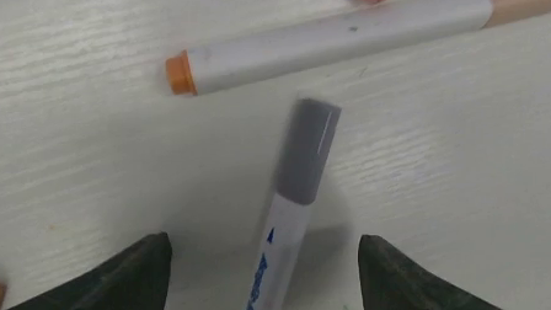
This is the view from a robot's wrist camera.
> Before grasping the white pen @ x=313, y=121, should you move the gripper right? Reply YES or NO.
YES
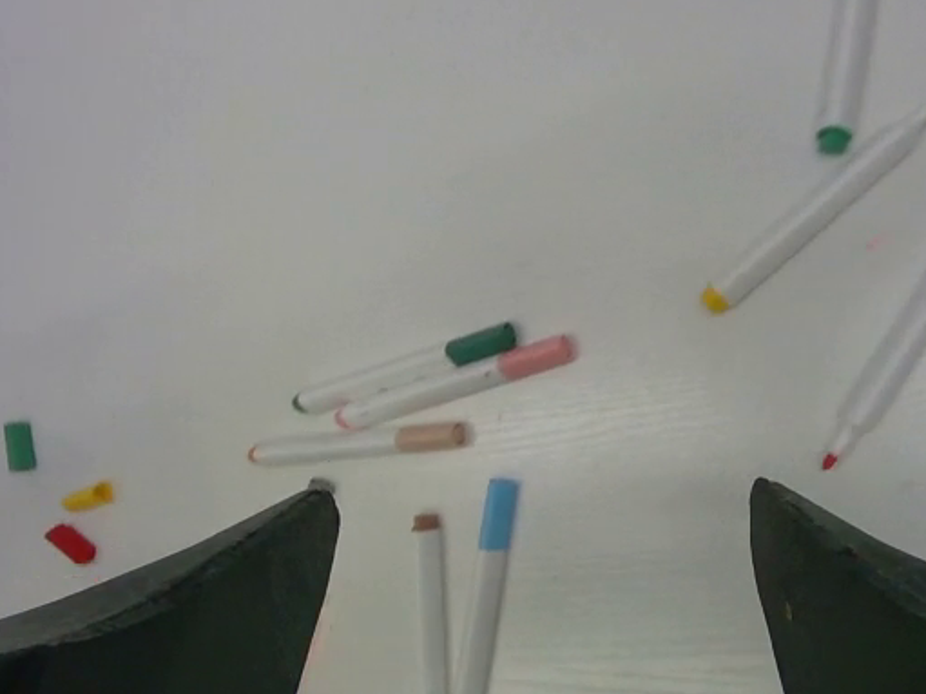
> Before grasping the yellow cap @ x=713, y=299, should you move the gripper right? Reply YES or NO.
YES
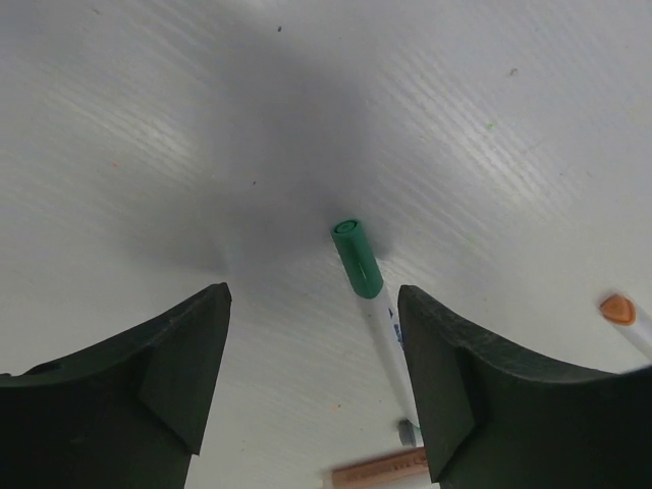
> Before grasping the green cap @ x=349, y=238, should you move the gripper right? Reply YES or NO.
YES
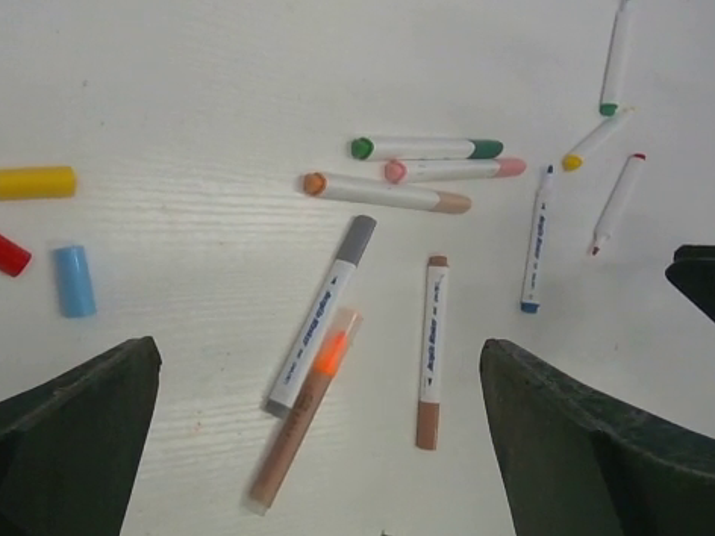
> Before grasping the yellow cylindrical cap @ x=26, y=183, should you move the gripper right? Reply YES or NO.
NO
